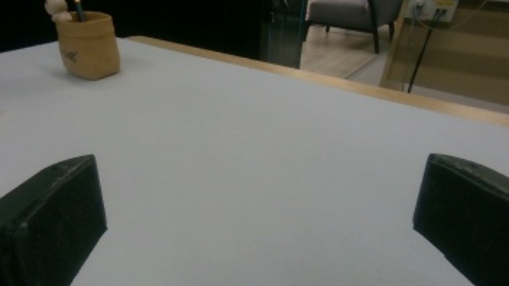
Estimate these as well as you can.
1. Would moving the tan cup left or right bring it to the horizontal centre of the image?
right
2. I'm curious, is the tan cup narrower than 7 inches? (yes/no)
yes
